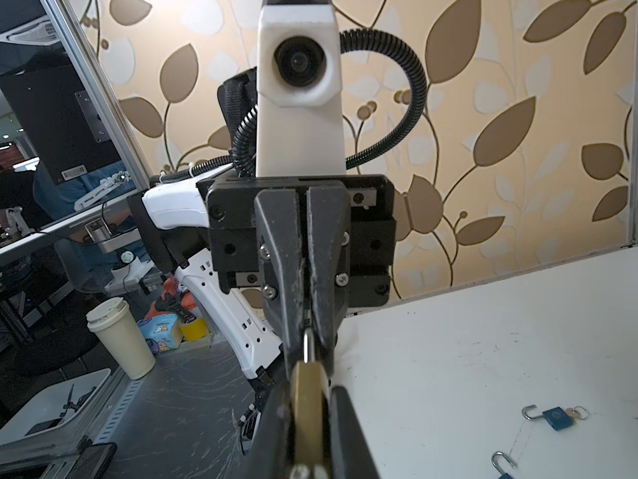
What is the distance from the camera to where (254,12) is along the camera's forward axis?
1.948 feet

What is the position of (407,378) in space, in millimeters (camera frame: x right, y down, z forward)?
(158, 231, 602)

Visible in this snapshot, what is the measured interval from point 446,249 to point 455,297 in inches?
4.48

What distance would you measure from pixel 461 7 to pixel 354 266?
2.015ft

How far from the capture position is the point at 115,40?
0.621m

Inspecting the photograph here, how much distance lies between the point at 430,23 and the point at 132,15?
0.573 metres

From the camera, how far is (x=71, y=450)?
26.67 inches

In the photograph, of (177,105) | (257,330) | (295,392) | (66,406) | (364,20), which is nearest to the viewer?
(295,392)

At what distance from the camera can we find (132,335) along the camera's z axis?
2.606 feet

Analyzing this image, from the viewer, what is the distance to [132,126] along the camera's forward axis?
0.691 meters

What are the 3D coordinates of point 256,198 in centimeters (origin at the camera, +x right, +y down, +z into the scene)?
(-3.1, -2.0, 16.1)

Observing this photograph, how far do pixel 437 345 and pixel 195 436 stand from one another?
485 mm

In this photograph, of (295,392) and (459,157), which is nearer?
(295,392)

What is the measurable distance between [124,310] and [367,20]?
31.38 inches

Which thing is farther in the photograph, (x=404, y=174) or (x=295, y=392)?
(x=404, y=174)

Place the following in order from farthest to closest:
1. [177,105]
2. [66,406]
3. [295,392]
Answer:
1. [66,406]
2. [177,105]
3. [295,392]

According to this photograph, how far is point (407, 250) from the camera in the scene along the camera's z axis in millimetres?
795

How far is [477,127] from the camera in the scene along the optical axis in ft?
2.205

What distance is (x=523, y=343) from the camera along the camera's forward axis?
591 mm

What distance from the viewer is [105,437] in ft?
2.290

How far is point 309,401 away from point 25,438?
155.5cm

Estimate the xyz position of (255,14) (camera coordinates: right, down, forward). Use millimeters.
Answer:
(-122, -402, 595)

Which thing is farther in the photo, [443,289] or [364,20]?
[443,289]
